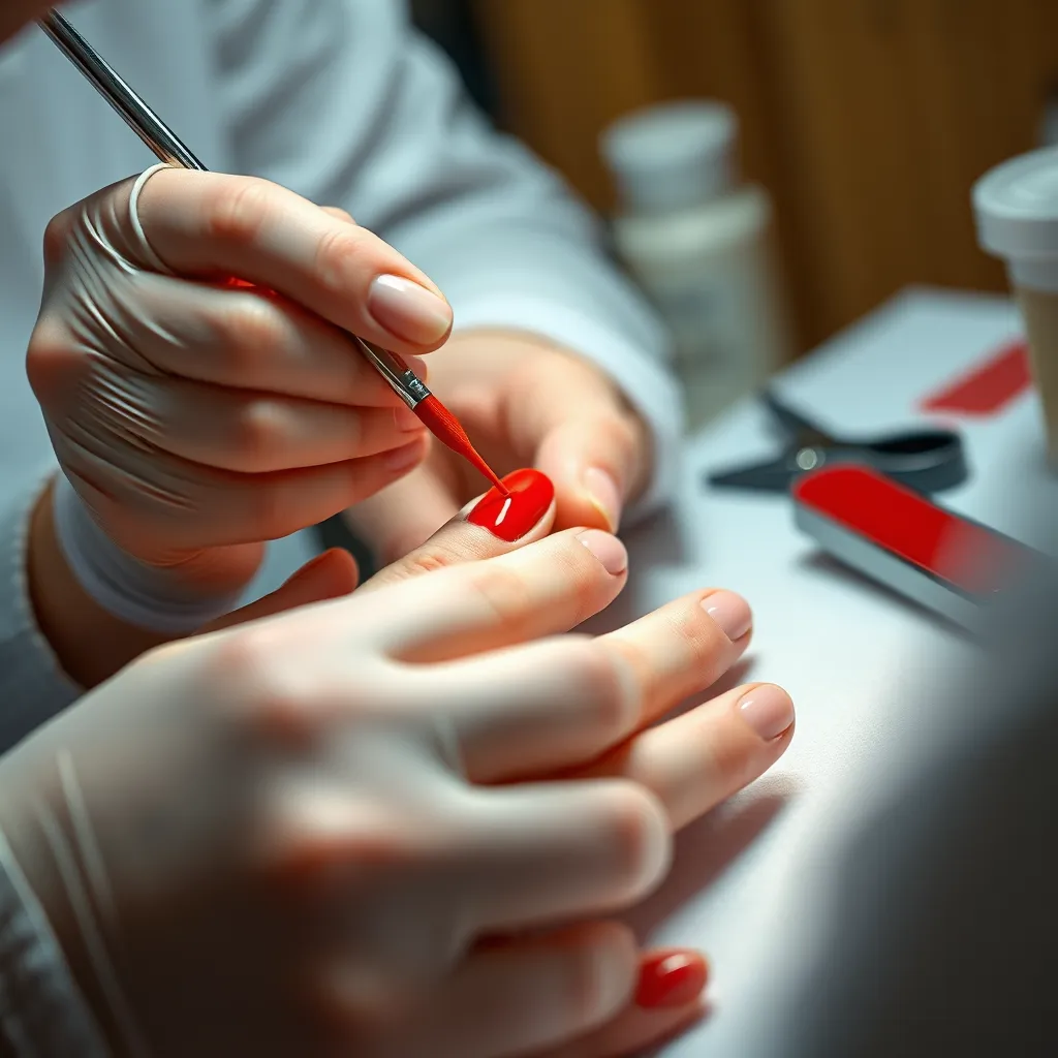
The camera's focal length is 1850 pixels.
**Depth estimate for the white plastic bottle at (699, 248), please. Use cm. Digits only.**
67.0

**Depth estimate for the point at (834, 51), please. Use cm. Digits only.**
72.4

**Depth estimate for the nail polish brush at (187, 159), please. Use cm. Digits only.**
39.8

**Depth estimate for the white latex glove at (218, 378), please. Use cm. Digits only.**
39.3

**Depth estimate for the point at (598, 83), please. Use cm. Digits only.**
78.5

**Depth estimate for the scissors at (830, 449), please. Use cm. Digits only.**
50.1

